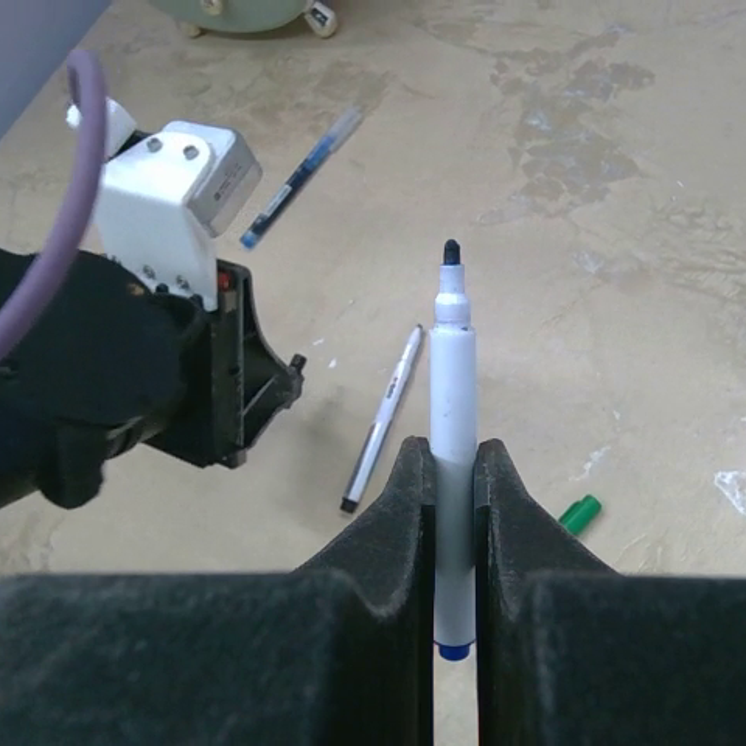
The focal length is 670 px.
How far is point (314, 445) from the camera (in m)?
0.437
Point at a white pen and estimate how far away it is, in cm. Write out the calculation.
Position in the image: (400, 379)
Endpoints: (346, 512), (420, 325)
Apparent size = √((420 - 346)² + (512 - 325)²) = 201 px
Real size ≈ 12.9 cm
Distance = focal length × real size / apparent size = 670 × 12.9 / 201 = 43.0 cm
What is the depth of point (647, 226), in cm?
44.0
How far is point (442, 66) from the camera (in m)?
0.549
